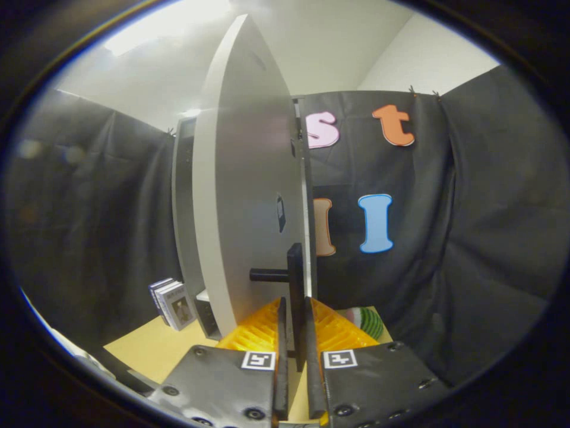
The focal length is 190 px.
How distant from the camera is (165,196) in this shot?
1064 millimetres

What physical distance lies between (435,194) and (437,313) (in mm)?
770

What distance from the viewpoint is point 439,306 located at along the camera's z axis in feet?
2.277

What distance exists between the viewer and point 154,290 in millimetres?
633

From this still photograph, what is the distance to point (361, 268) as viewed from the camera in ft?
2.788

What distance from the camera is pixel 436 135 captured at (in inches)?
25.57

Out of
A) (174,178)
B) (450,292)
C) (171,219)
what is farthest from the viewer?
(171,219)

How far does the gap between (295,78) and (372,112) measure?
1349mm

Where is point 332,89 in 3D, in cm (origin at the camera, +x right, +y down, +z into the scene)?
(50.8, -162.2, 171.7)

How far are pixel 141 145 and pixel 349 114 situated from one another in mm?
1173

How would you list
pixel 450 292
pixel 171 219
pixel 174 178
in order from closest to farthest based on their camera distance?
1. pixel 174 178
2. pixel 450 292
3. pixel 171 219

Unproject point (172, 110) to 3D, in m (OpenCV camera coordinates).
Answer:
(-1.061, -1.114, 1.334)

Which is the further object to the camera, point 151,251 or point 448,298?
point 151,251

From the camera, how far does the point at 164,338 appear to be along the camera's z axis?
1.860 ft

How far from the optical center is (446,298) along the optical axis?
0.653 meters

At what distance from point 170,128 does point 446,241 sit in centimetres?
186.4

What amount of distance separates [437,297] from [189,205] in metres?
1.255

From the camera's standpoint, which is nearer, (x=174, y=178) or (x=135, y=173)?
(x=174, y=178)

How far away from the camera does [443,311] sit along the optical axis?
0.646 meters

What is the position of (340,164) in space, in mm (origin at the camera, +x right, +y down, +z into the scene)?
(251, -260, 840)

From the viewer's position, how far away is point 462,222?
606 mm

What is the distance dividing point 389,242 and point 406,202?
0.758 feet

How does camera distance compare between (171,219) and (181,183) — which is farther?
(171,219)
